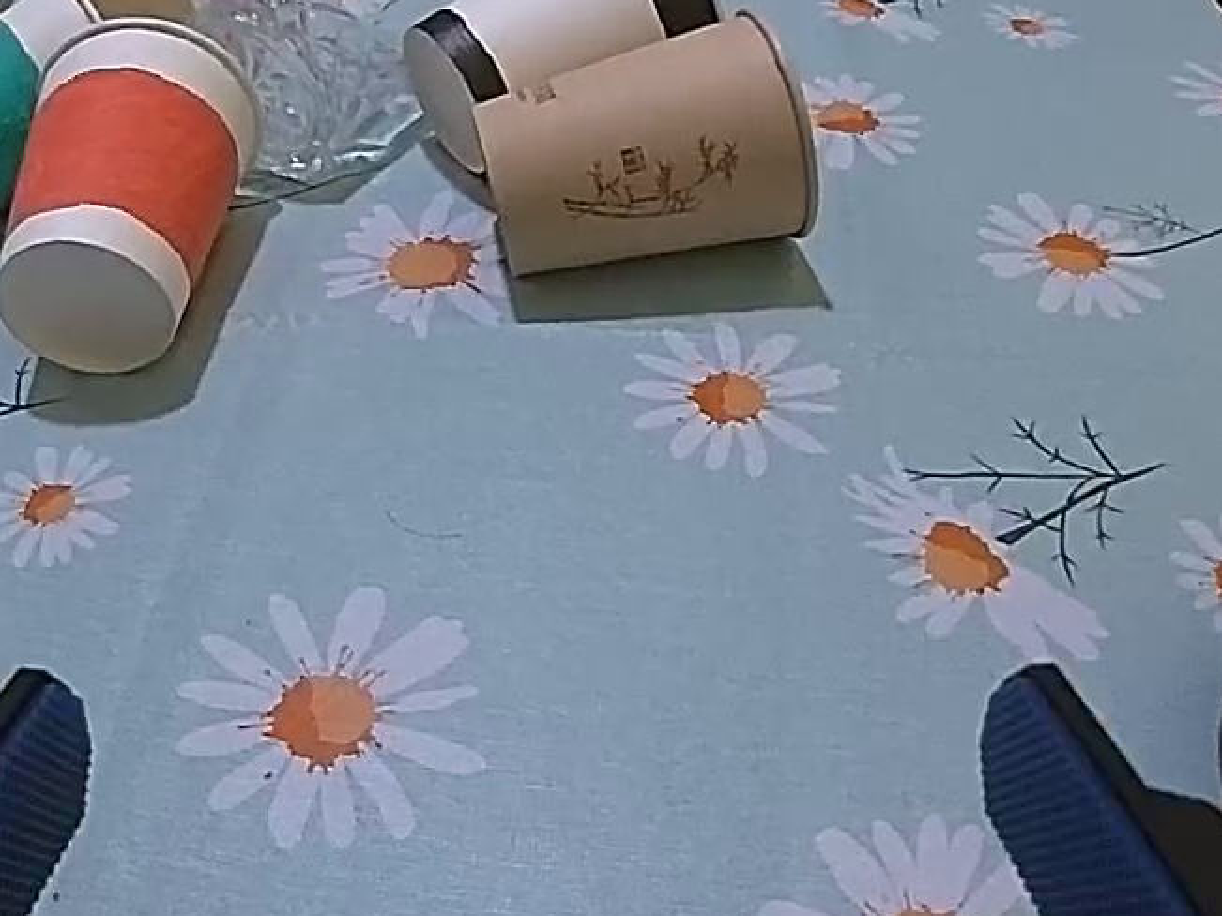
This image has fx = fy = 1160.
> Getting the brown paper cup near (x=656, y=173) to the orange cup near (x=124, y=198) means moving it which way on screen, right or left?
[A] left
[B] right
[A] left
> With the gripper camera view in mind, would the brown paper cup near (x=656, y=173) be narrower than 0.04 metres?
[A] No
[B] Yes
[A] No
